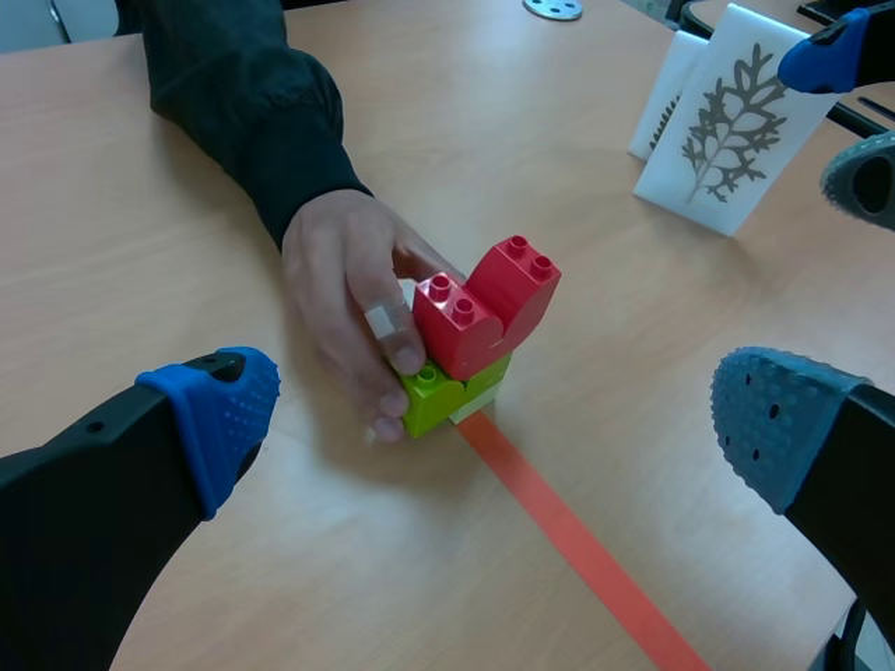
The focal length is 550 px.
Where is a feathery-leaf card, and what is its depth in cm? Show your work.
Location: (719, 132)
Endpoints: (687, 96), (795, 152)
Size in the image = √((795 − 687)² + (152 − 96)²) = 122 px
Actual size ≈ 8.4 cm
Distance from the camera = focal length × actual size / size in the image = 550 × 8.4 / 122 = 37.9 cm
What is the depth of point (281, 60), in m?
0.344
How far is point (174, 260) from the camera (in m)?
0.341
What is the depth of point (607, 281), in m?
0.380
